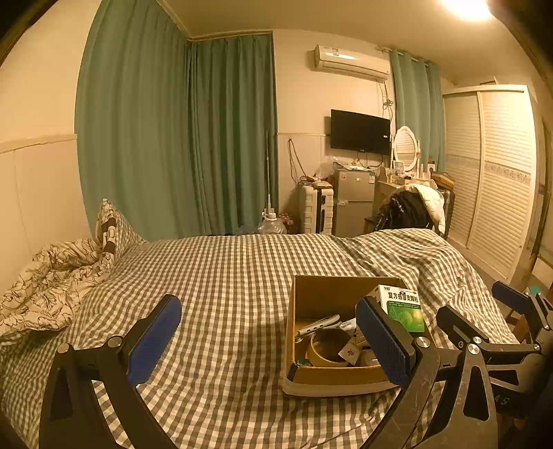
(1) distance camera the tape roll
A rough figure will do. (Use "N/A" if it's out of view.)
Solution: 13 inches
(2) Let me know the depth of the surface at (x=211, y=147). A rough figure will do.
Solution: 83 inches
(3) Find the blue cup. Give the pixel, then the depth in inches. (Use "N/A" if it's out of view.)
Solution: N/A
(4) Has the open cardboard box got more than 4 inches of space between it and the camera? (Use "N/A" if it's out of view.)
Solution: Yes
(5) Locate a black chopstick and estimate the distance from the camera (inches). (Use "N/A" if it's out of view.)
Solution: N/A
